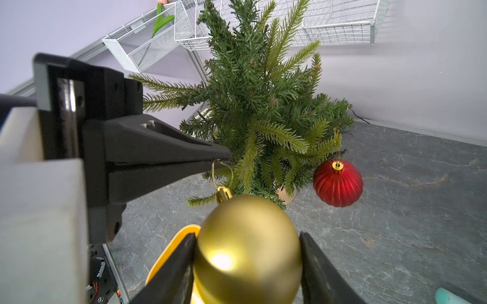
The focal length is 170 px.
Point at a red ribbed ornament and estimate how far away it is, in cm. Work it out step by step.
Pixel: (338, 184)
Endpoints: (321, 199), (355, 167)
Size in pixels = √((355 - 321)² + (199 - 167)²) = 47 px
True size ≈ 5.4 cm
Depth = focal length × true size / size in pixels = 170 × 5.4 / 47 = 19.5 cm
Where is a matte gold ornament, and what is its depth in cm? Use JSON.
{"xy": [247, 244], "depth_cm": 7.2}
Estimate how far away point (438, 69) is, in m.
0.344
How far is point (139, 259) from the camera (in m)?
0.477
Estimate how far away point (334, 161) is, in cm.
20.1
